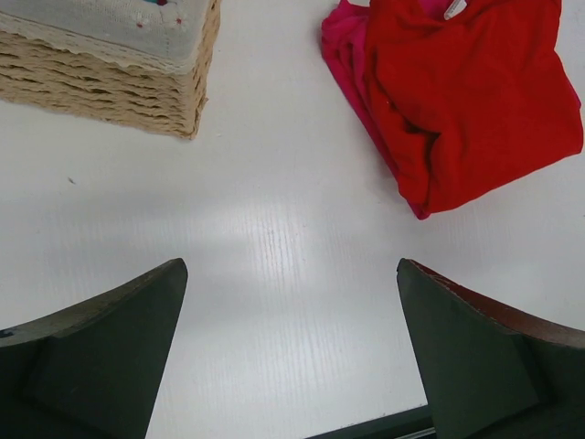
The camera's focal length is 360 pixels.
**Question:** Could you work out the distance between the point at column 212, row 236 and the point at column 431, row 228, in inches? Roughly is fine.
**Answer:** It's about 9 in.

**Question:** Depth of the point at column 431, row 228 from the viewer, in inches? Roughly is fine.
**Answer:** Around 16 in.

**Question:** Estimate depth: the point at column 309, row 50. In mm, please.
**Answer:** Roughly 368 mm.

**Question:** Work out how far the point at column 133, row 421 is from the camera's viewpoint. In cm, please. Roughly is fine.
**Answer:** I'd estimate 10 cm.

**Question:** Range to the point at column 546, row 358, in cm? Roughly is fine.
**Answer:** 6 cm, roughly.

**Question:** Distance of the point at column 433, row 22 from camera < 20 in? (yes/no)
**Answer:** Yes.

